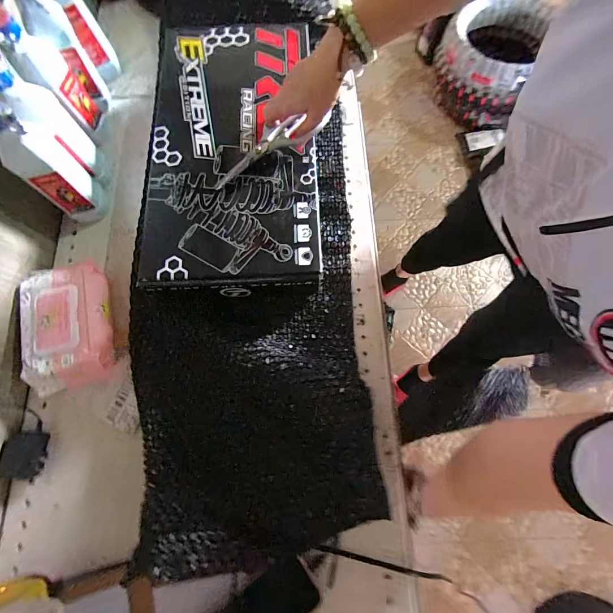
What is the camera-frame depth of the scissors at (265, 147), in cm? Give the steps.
Opposite edges: (219, 179), (330, 117)
Real size across the line of sight ≈ 18.1 cm
Size in pixels = √((330 − 219)² + (179 − 117)²) = 127 px
Focal length ≈ 320 px
Depth = focal length × real size ÷ size in pixels = 320 × 18.1 ÷ 127 = 45.6 cm
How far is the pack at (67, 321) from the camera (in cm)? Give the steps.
Opposite edges: (64, 266), (64, 389)
Real size across the line of sight ≈ 17.7 cm
Size in pixels = 389 − 266 = 123 px
Depth = focal length × real size ÷ size in pixels = 320 × 17.7 ÷ 123 = 46.0 cm
